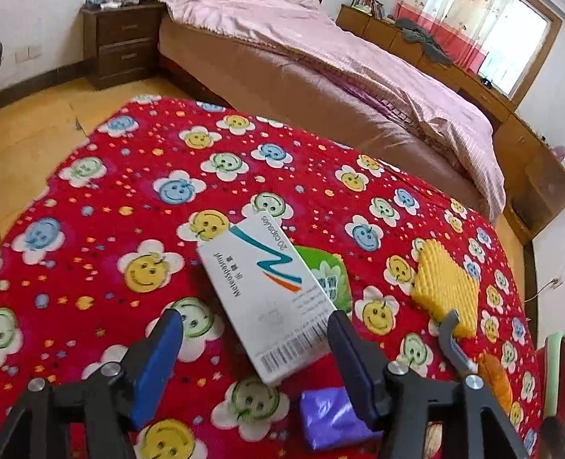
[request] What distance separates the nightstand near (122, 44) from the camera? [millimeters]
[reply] Estimated at 1099 mm.
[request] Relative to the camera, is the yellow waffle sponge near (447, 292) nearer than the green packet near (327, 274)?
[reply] No.
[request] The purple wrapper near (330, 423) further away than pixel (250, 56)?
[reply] No.
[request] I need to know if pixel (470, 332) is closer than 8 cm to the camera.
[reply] No.
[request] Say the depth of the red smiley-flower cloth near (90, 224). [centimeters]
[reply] I'd estimate 15.8 cm.
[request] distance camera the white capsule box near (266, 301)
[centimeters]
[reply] About 13.7 cm.
